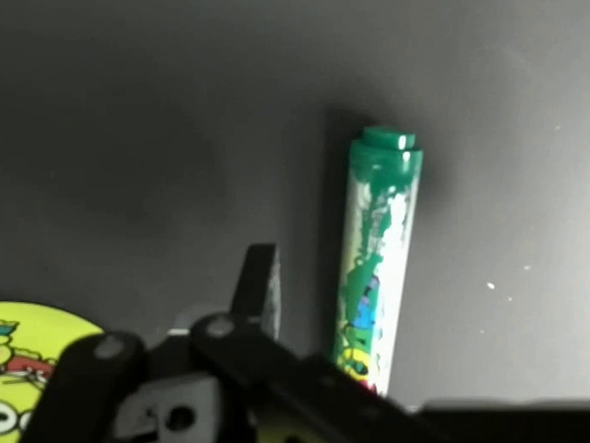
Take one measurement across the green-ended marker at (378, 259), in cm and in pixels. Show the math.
Actual size ≈ 1.8 cm
Edges: (342, 254), (405, 264)
Apparent size = √((405 - 342)² + (264 - 254)²) = 64 px
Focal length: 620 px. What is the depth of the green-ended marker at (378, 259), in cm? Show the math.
Distance from the camera = focal length × actual size / apparent size = 620 × 1.8 / 64 = 17.4 cm
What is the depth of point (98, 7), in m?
0.161
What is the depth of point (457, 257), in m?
0.193
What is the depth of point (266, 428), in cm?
9.5
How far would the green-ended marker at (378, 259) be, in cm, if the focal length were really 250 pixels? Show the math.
Distance from the camera = focal length × actual size / apparent size = 250 × 1.8 / 64 = 7.0 cm
